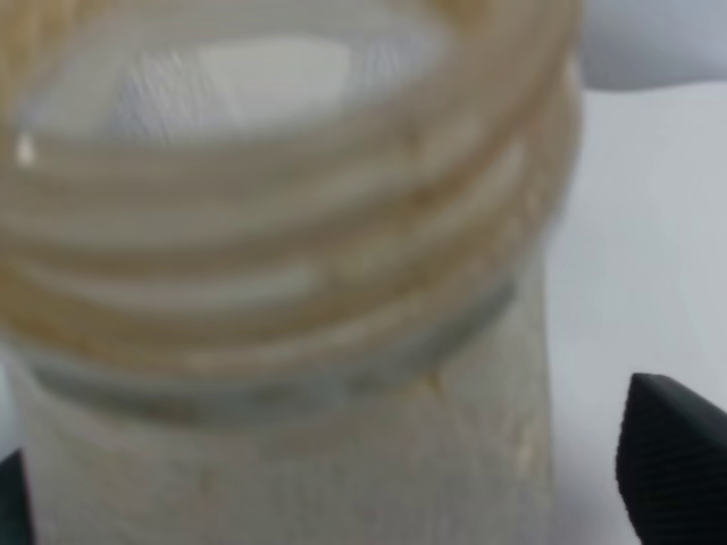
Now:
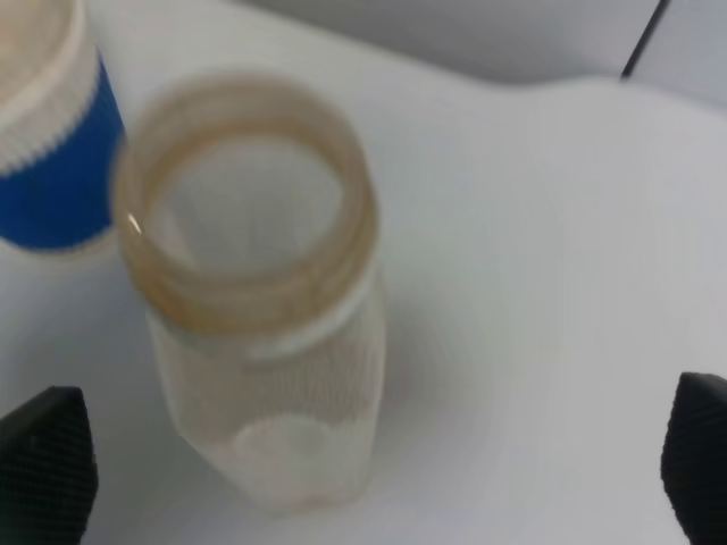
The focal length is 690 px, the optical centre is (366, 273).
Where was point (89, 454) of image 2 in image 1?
on the gripper
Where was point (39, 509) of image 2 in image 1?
on the gripper
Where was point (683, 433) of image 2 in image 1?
on the gripper
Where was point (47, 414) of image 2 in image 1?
on the gripper
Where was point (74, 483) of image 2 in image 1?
on the gripper
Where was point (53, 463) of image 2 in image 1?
on the gripper
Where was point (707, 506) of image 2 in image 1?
on the gripper
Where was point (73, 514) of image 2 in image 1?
on the gripper
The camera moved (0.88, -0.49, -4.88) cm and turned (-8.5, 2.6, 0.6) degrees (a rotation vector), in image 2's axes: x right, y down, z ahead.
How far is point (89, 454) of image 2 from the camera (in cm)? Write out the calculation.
Match in image 1: it moves with the camera, so can't triangulate
Depth ≈ 11.8 cm
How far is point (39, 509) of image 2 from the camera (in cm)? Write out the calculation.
Match in image 1: it moves with the camera, so can't triangulate
Depth ≈ 10.0 cm
